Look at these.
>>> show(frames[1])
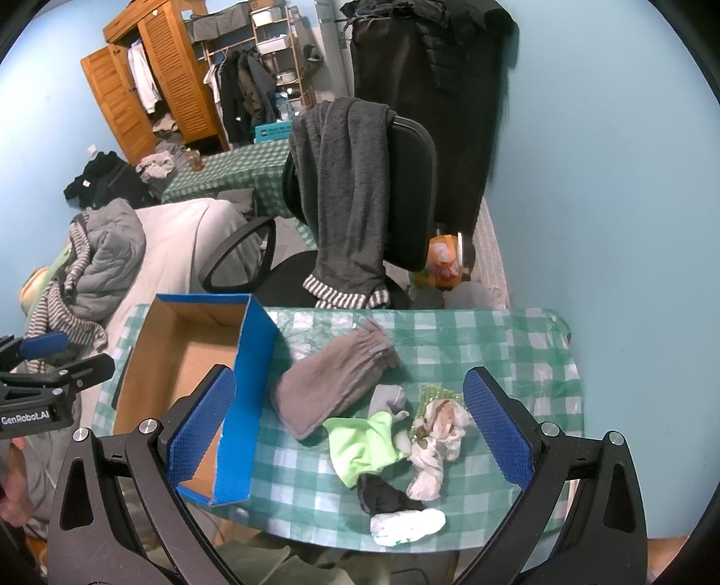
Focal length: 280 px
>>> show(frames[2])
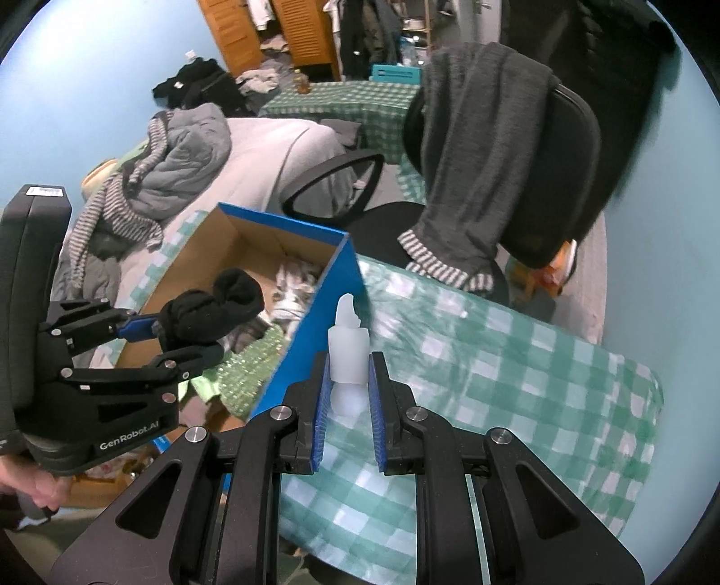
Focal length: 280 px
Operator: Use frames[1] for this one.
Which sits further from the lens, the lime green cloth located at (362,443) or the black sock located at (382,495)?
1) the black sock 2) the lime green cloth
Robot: 2
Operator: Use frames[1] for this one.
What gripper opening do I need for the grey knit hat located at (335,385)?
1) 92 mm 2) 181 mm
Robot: 1
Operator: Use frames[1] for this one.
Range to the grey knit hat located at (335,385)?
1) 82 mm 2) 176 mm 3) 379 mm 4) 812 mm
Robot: 3
